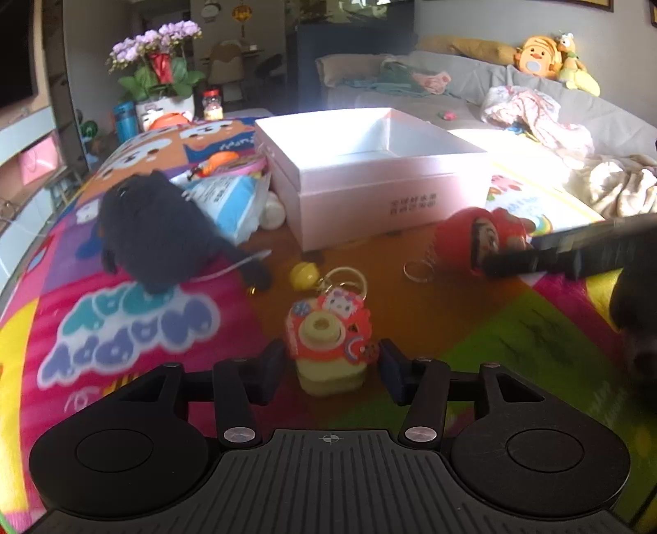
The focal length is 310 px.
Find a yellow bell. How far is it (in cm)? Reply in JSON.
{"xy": [303, 275], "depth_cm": 20.5}
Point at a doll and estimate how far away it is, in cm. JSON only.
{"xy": [472, 242], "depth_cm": 19.3}
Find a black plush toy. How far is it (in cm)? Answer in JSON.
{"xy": [159, 234], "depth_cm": 17.2}
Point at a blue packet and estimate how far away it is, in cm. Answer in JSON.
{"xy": [229, 197], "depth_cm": 23.0}
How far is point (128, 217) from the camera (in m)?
0.160
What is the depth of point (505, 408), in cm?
6.3
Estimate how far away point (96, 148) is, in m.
2.209
